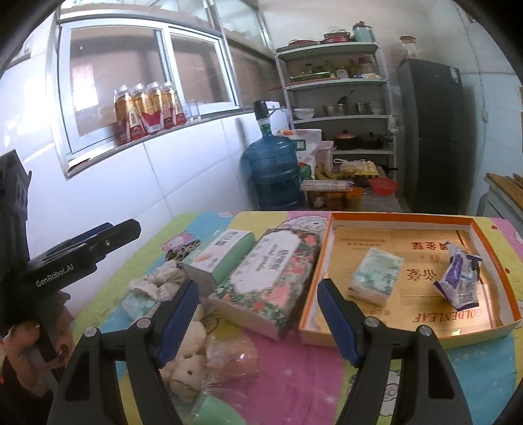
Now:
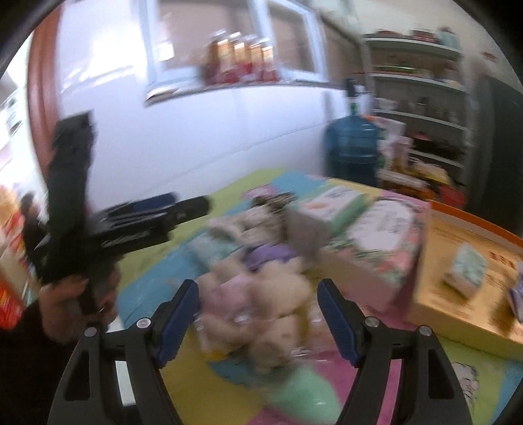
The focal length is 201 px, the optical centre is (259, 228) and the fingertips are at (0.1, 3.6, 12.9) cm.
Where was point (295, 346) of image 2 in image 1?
[203, 379]
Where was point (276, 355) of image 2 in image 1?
[188, 388]
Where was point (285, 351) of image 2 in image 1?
[193, 385]
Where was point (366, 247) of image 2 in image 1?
[241, 290]
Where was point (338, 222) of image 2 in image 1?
[222, 269]
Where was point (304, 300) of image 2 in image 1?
[202, 341]
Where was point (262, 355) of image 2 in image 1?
[179, 389]
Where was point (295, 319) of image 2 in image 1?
[199, 357]
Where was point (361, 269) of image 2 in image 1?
[242, 311]
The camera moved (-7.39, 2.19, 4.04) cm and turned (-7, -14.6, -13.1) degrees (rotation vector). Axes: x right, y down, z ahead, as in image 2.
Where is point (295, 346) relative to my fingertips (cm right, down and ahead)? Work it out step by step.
In image 1: (203, 379)
Lens distortion: too large to triangulate
Depth by eye: about 14.4 cm
Right of the camera: about 3.0 cm
Down from the camera: about 9.7 cm
Offset = (right, down, depth) - fingertips = (3.0, 9.7, 14.4) - (0.1, 3.6, 12.9) = (2.9, 6.1, 1.5) cm
Would closing now pinch that exact spot? no
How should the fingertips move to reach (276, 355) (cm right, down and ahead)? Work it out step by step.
In image 1: (188, 388)
Lens distortion: too large to triangulate
Depth by eye: about 13.3 cm
Right of the camera: about 1.3 cm
Down from the camera: about 9.8 cm
Offset = (right, down, depth) - fingertips = (1.3, 9.8, 13.3) - (0.1, 3.6, 12.9) = (1.2, 6.2, 0.4) cm
Would closing now pinch that exact spot? no
